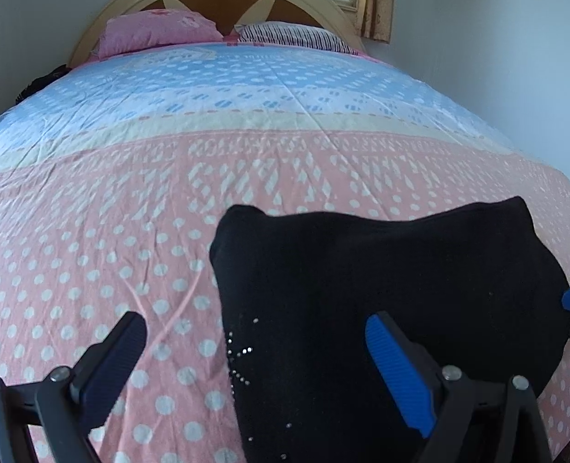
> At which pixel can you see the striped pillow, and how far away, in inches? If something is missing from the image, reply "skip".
column 295, row 36, 48.1 inches
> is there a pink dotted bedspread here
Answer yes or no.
yes
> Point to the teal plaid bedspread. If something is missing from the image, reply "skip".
skip
